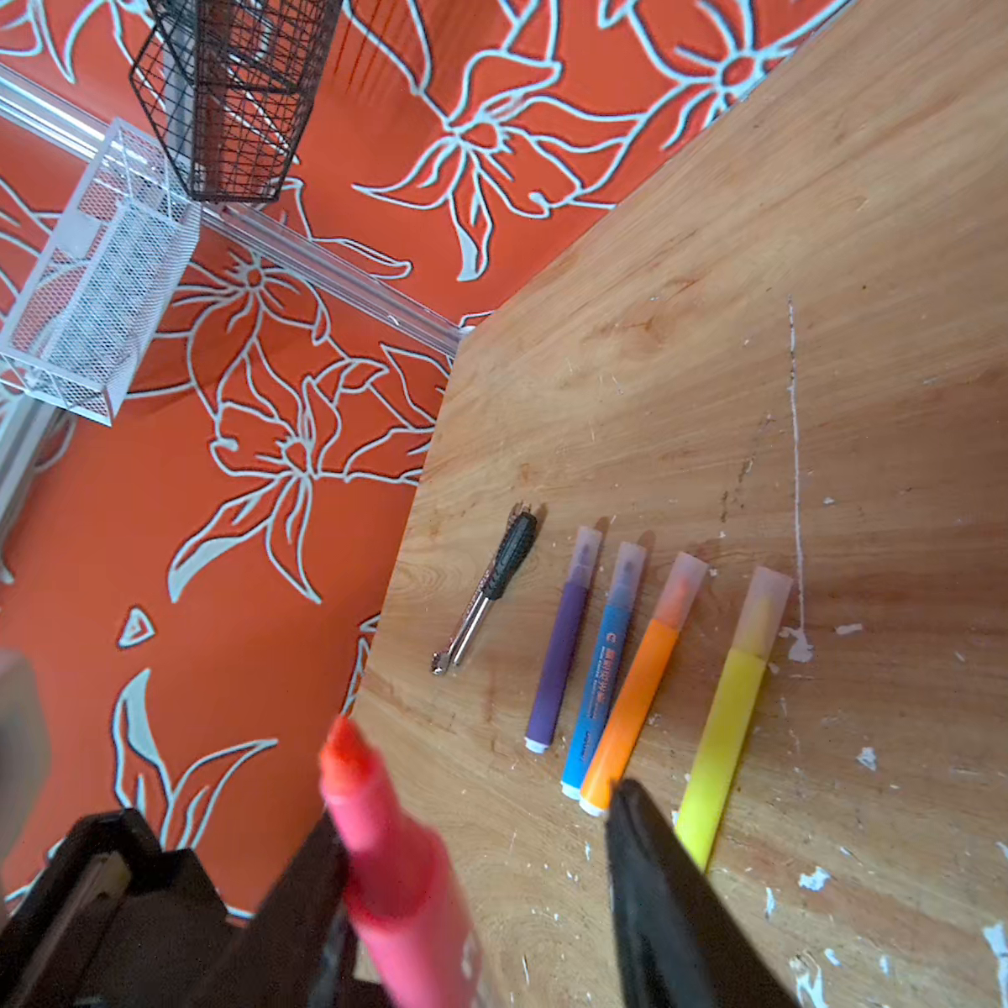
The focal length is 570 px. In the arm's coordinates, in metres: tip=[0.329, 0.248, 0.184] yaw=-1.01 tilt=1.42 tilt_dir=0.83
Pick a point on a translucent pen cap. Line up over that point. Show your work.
Translucent pen cap: at (769, 585)
Where the gripper would land: (1007, 919)
Offset right in the picture ≈ -0.021 m
Offset up in the picture ≈ 0.116 m
Picture right, in the arm's axes = (cos(yaw), sin(yaw)) = (cos(-1.01), sin(-1.01)) = (0.532, -0.847)
Picture up, in the arm's axes = (-sin(yaw), cos(yaw)) = (0.847, 0.532)
Move = offset right × picture right + offset up × picture up = -0.021 × (0.532, -0.847) + 0.116 × (0.847, 0.532) = (0.087, 0.079) m
Goal = tip + move = (0.329, 0.248) + (0.087, 0.079) = (0.416, 0.327) m
Distance to move = √(0.087² + 0.079²) = 0.118 m
Lined up already (within 0.02 m)? 0.118 ≥ 0.02, so no
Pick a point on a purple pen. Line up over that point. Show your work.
Purple pen: at (573, 600)
Where the gripper would land: (1007, 919)
Offset right in the picture ≈ -0.142 m
Offset up in the picture ≈ 0.179 m
Picture right, in the arm's axes = (cos(yaw), sin(yaw)) = (cos(-1.01), sin(-1.01)) = (0.532, -0.847)
Picture up, in the arm's axes = (-sin(yaw), cos(yaw)) = (0.847, 0.532)
Move = offset right × picture right + offset up × picture up = -0.142 × (0.532, -0.847) + 0.179 × (0.847, 0.532) = (0.076, 0.216) m
Goal = tip + move = (0.329, 0.248) + (0.076, 0.216) = (0.405, 0.464) m
Distance to move = √(0.076² + 0.216²) = 0.229 m
Lined up already (within 0.02 m)? 0.229 ≥ 0.02, so no
